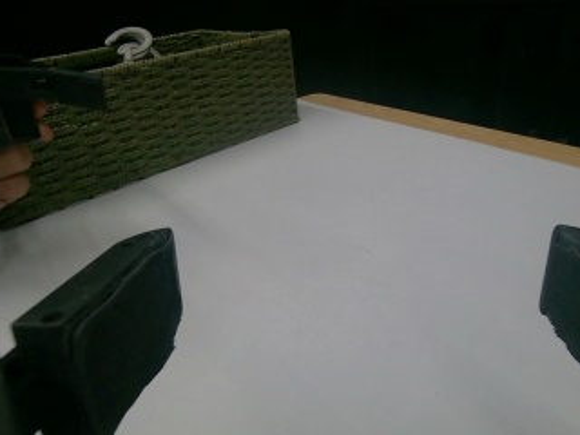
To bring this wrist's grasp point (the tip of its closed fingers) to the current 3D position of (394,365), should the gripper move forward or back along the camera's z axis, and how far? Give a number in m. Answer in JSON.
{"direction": "forward", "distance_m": 0.091}

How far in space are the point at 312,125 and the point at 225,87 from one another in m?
0.131

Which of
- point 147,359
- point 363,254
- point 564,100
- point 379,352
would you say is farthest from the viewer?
point 564,100

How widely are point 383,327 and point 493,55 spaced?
1.553 meters

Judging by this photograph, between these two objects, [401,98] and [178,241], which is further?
[401,98]

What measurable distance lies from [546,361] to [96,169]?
429 millimetres

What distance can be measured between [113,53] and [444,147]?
1.672ft

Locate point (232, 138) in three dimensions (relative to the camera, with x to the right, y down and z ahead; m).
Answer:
(-0.072, -0.101, 0.515)

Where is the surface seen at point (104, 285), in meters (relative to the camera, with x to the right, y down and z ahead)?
(-0.032, 0.012, 0.071)

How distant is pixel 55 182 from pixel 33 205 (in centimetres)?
3.0

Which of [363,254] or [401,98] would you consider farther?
[401,98]

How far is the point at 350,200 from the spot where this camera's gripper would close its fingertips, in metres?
0.250

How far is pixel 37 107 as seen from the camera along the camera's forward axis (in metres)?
0.322

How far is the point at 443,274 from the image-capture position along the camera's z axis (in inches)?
10.04

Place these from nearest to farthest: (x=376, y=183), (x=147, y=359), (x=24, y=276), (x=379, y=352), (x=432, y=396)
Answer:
(x=147, y=359) → (x=432, y=396) → (x=379, y=352) → (x=24, y=276) → (x=376, y=183)

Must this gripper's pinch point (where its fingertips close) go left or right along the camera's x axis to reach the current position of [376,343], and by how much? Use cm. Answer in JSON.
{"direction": "right", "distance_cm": 2.9}

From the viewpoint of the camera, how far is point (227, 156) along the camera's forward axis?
0.493 m

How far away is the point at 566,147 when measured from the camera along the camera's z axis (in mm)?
433

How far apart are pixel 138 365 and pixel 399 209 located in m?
0.285

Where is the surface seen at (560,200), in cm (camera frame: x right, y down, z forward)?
(22.7, -1.4, 30.9)

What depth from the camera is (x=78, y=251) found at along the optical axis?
0.348 m

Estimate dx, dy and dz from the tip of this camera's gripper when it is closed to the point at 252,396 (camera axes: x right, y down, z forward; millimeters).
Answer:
(-37, 84, 91)

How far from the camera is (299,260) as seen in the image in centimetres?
29.3

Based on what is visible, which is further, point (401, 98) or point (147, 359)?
point (401, 98)

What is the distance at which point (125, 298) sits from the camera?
73mm

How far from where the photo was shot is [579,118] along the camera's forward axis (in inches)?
59.80

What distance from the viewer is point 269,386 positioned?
0.669ft
